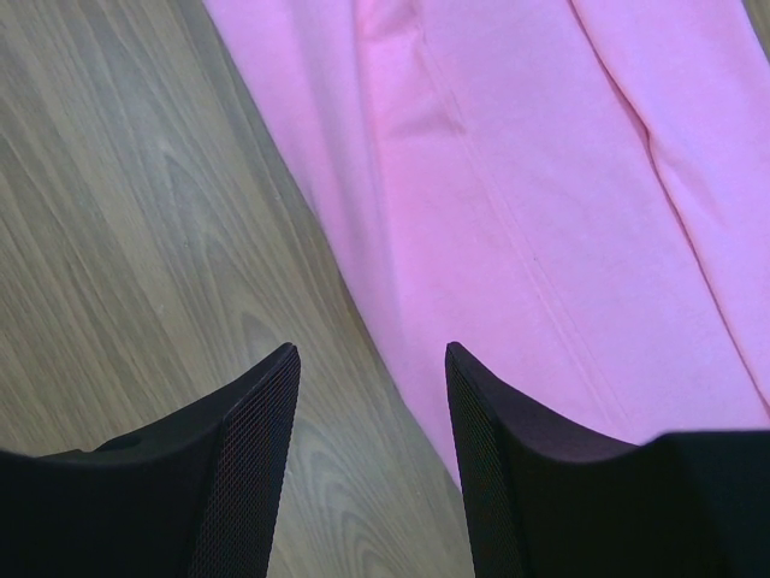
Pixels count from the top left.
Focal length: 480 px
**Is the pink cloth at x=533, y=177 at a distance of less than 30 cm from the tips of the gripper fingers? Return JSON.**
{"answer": true}

